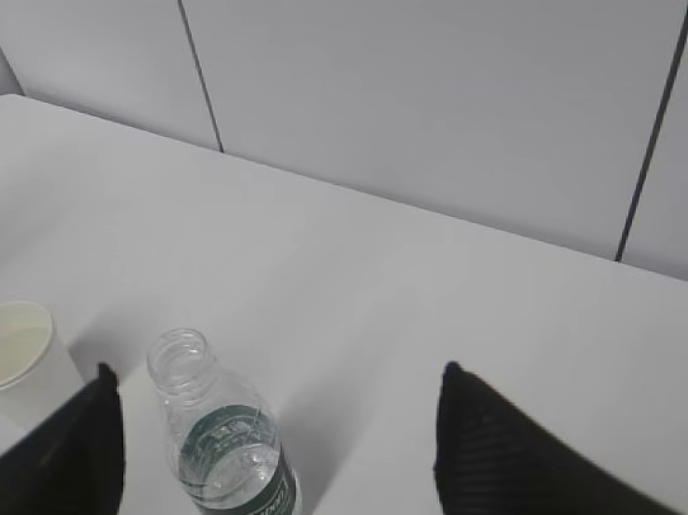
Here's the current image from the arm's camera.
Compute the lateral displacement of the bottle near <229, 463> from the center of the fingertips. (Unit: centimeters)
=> Estimate: 2.2 centimeters left.
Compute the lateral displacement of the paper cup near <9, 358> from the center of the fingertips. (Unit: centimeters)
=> Estimate: 18.5 centimeters left.
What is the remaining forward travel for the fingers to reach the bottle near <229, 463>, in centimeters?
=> The bottle near <229, 463> is 14.5 centimeters ahead.
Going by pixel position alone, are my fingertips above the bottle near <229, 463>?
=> Yes.
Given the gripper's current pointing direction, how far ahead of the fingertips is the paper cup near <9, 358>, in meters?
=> Around 0.286 meters forward.
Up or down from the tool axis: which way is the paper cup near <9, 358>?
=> You'd move down.
